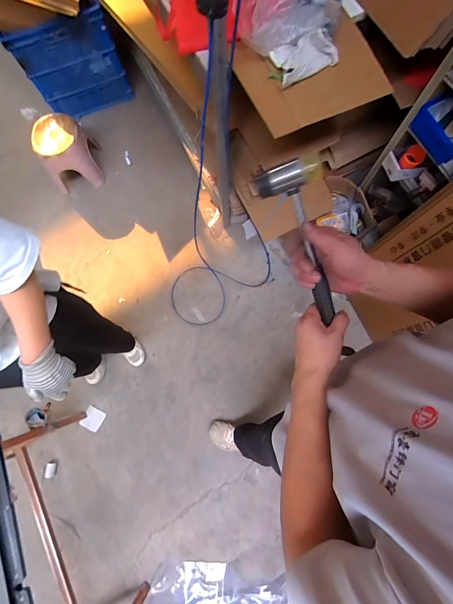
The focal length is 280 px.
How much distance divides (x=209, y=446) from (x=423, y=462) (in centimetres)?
135.2

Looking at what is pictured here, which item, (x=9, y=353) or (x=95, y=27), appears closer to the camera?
(x=9, y=353)

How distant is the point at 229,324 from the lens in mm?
1599

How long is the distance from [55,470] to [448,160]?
7.063 ft

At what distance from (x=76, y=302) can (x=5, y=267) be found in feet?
1.42

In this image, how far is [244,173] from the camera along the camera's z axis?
131.2 centimetres

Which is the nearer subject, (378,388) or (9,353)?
(378,388)

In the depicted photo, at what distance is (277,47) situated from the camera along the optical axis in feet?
2.69

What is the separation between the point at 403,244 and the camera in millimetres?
1087

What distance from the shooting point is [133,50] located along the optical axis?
1756 millimetres

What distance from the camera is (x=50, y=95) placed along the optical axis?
1822 mm

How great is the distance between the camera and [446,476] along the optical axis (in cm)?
19.8

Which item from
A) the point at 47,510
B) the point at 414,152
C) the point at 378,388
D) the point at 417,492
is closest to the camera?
the point at 417,492

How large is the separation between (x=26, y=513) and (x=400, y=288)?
1.73m

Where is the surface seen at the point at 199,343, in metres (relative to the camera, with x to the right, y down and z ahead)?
(-0.152, 0.229, 1.581)

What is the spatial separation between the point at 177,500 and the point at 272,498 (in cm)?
46.9

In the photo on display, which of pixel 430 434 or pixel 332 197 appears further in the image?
pixel 332 197

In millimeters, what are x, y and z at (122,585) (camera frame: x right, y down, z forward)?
(-472, 1282, 1277)

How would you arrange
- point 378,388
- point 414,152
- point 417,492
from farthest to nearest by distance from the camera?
point 414,152, point 378,388, point 417,492

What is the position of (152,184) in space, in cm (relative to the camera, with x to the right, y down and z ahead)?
(-48.7, -77.6, 186.9)

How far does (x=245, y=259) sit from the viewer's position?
1659 mm

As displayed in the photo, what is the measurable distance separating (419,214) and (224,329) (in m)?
1.03

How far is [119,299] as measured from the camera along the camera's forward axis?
161.1 centimetres
